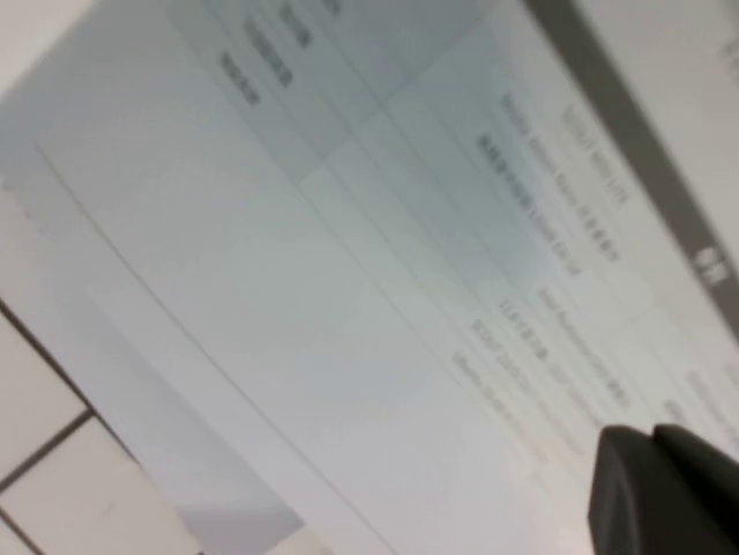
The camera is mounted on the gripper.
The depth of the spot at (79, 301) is 0.17 m.
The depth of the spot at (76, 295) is 0.17 m.
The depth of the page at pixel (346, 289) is 0.16 m.
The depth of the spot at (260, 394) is 0.17 m.
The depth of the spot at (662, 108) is 0.15 m.
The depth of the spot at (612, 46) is 0.14 m.
